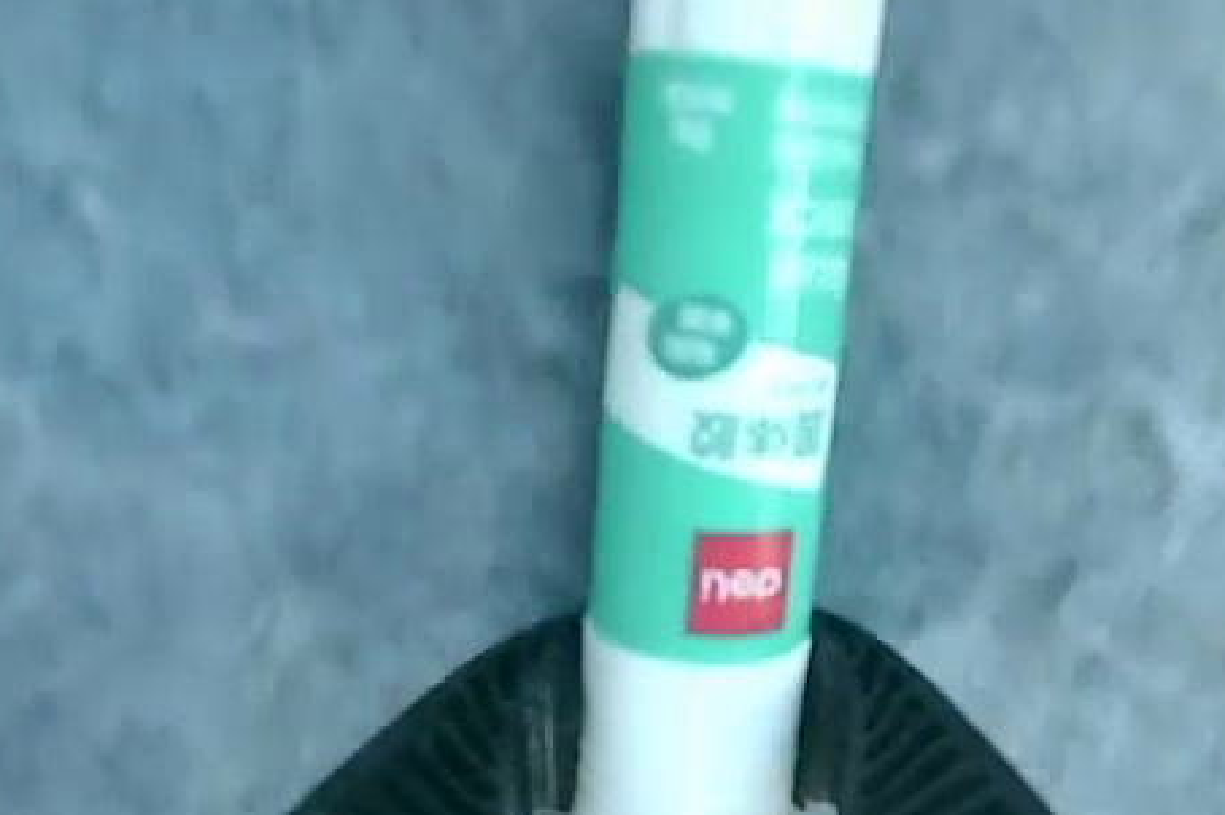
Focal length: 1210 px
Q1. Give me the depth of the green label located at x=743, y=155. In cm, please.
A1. Close to 9.6 centimeters.

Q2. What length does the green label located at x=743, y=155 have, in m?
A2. Best guess, 0.049 meters.

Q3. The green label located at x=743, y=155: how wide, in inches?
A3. The green label located at x=743, y=155: about 0.8 inches.

